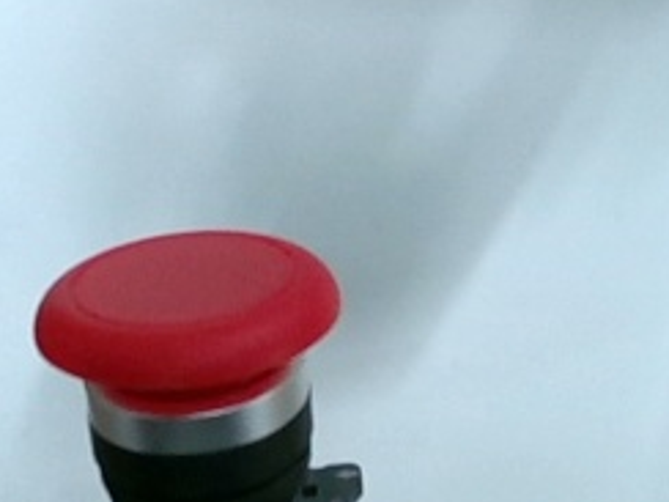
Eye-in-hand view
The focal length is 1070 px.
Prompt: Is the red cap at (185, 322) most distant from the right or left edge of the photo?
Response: right

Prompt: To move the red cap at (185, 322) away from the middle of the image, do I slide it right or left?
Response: left

